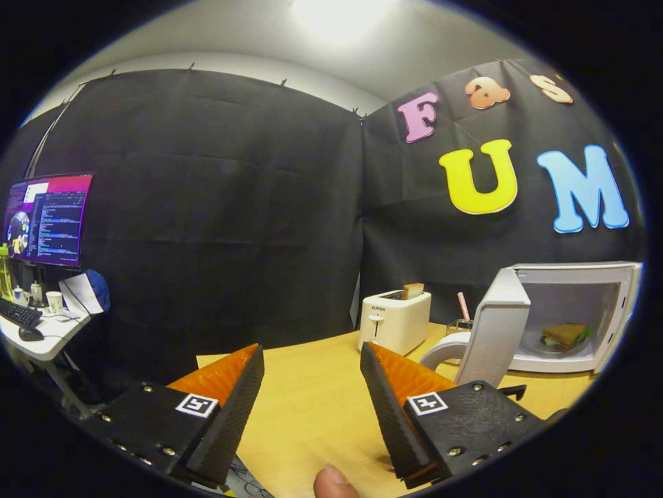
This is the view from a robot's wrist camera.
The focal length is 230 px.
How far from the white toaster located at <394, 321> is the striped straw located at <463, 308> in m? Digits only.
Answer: 0.20
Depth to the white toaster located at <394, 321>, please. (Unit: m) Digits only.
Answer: 0.44
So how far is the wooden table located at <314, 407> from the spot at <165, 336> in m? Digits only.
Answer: 0.71
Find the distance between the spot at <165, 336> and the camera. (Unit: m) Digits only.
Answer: 0.63
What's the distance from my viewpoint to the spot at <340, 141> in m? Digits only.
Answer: 1.10
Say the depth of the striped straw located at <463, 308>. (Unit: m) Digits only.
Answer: 0.47
